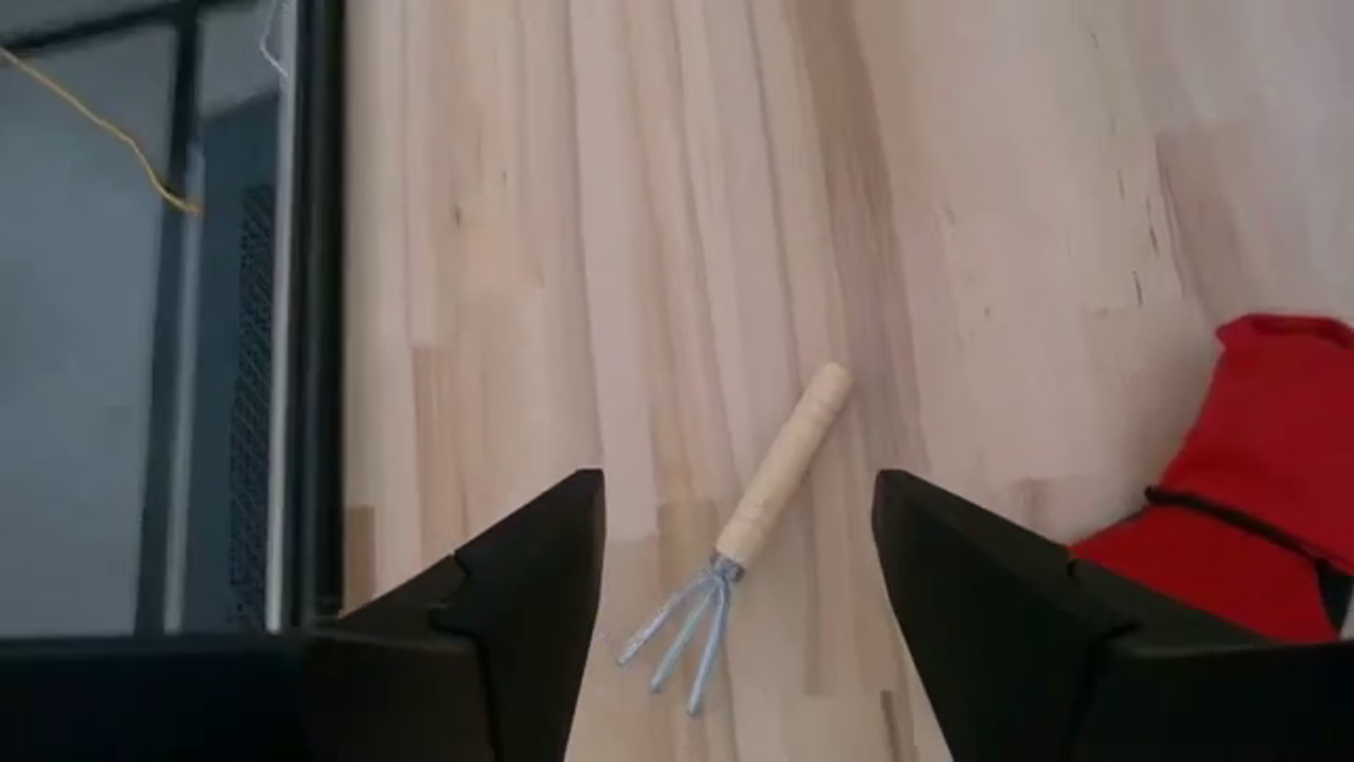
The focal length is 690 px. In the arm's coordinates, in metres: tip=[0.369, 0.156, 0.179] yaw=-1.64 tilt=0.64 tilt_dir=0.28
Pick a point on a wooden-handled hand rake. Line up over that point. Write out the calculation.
Wooden-handled hand rake: at (737, 555)
Spot straight below the gripper: (820, 539)
Offset right in the picture: about -0.032 m
Offset up in the picture: about -0.006 m
Picture right, in the arm's axes = (cos(yaw), sin(yaw)) = (cos(-1.64), sin(-1.64)) = (-0.069, -0.998)
Picture up, in the arm's axes = (-sin(yaw), cos(yaw)) = (0.998, -0.069)
Move = offset right * picture right + offset up * picture up = -0.032 * (-0.069, -0.998) + (-0.006) * (0.998, -0.069) = (-0.004, 0.032) m
Target = tip + move = (0.369, 0.156) + (-0.004, 0.032) = (0.365, 0.188) m
Distance to move = sqrt((-0.004)^2 + 0.032^2) = 0.032 m
Lined up to begin with (within 0.02 m)? 0.032 >= 0.02, so no
